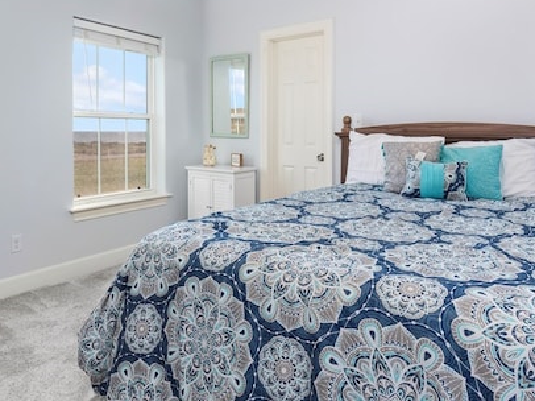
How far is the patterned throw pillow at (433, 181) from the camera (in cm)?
249.6
